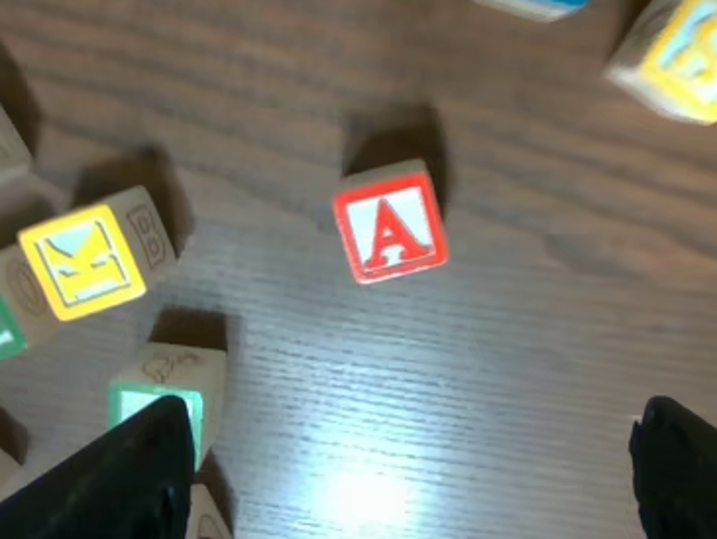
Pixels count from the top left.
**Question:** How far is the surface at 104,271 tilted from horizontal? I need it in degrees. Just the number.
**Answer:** 1

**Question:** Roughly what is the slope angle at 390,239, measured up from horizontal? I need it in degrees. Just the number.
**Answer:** 1

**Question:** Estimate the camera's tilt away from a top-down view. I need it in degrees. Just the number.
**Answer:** 18

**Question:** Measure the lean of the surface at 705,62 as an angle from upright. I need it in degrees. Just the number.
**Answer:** 87

